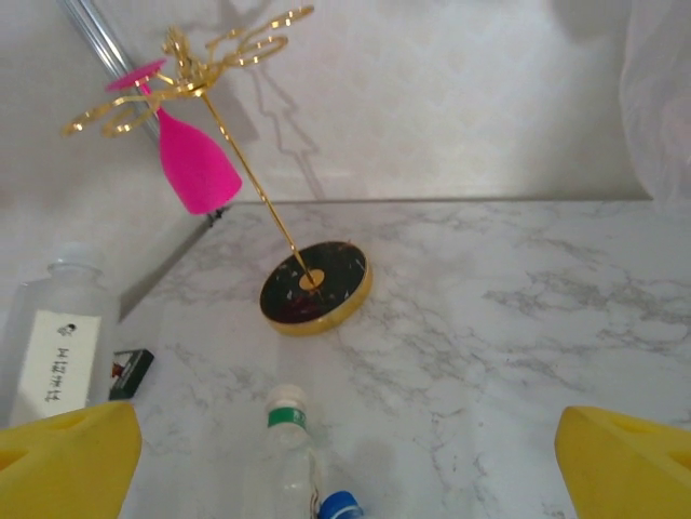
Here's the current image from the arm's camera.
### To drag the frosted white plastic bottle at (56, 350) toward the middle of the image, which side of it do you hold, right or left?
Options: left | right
right

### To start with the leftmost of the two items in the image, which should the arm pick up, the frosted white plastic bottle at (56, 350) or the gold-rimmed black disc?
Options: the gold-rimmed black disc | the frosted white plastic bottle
the frosted white plastic bottle

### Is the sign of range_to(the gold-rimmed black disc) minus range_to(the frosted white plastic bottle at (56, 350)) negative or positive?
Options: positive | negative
positive

